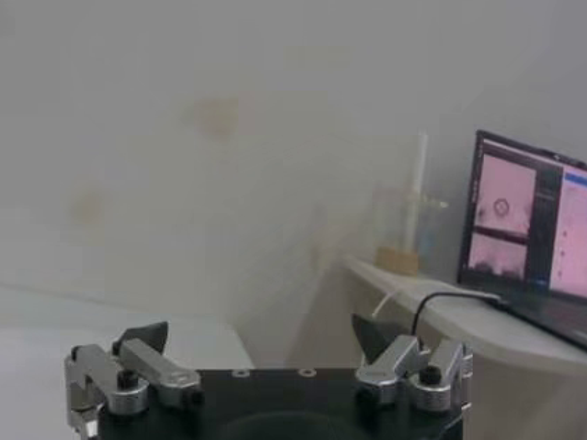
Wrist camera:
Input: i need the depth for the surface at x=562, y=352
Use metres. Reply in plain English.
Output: Maybe 0.516 metres.
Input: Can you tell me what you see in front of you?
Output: I see my open gripper facing a pale wall with a white surface on the left and, on the right, a light-coloured shelf holding a laptop with a lit, pinkish screen and a white upright object on a tan base.
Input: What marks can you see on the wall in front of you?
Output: The pale wall has a few faint brownish, blotchy stains.
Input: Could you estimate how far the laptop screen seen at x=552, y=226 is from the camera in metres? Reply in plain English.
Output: Its depth is about 0.852 metres.
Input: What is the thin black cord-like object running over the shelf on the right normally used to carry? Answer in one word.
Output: Electricity
